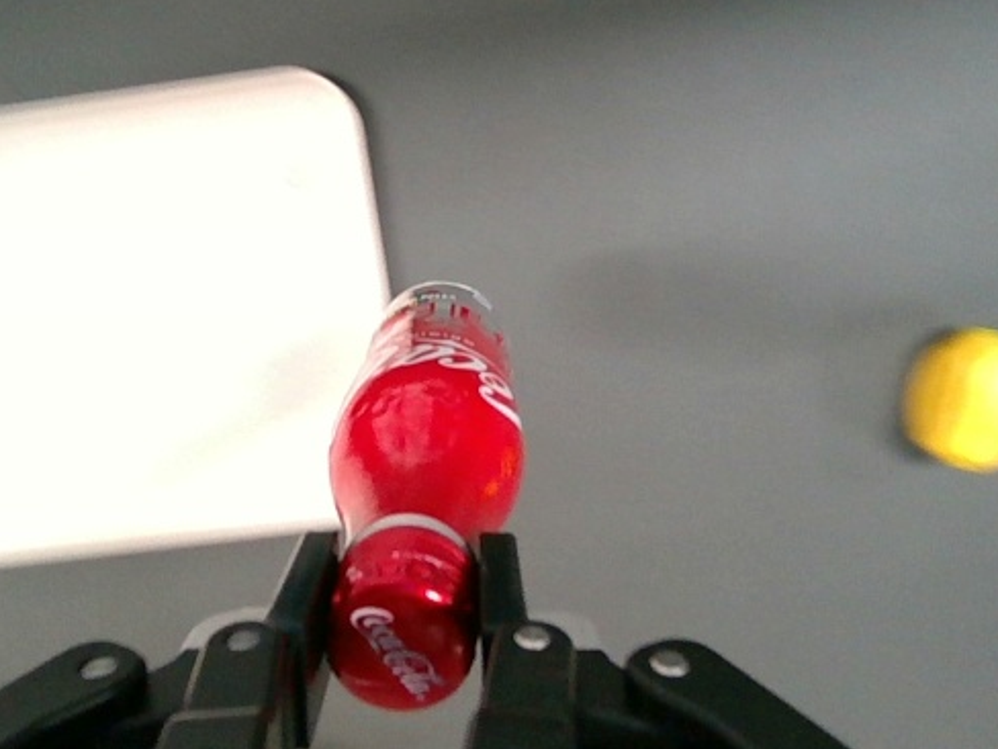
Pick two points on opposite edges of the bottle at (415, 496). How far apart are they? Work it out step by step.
Real size ≈ 4.2 cm
Edge pixels: (333, 496), (515, 498)
Size in pixels = √((515 - 333)² + (498 - 496)²) = 182 px
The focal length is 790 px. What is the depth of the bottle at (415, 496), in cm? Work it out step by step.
Depth = focal length · real size / size in pixels = 790 · 4.2 / 182 = 18.2 cm
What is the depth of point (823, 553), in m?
0.49
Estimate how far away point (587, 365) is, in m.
0.47
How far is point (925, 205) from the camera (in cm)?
44.6
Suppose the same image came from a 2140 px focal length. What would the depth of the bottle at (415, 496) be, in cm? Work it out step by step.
Depth = focal length · real size / size in pixels = 2140 · 4.2 / 182 = 49.4 cm
